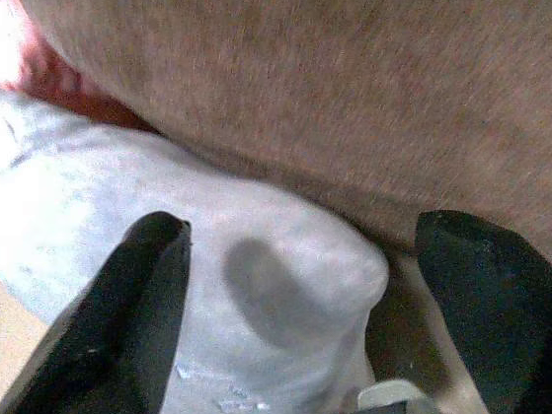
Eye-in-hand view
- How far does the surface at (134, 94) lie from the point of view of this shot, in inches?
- Approximately 6.5in.
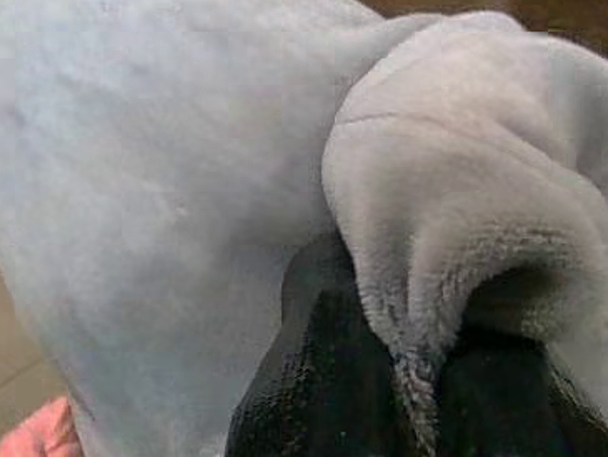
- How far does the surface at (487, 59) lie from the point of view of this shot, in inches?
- Approximately 3.3in.
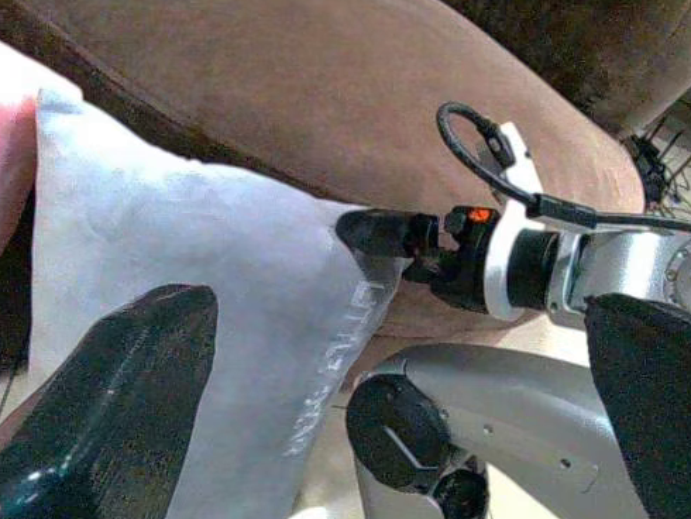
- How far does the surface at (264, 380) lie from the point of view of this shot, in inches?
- Approximately 15.0in.
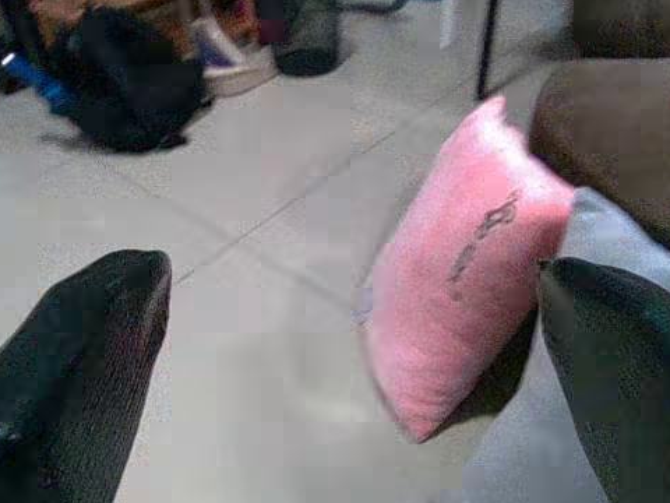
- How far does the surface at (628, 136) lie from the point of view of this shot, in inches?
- Approximately 21.8in.
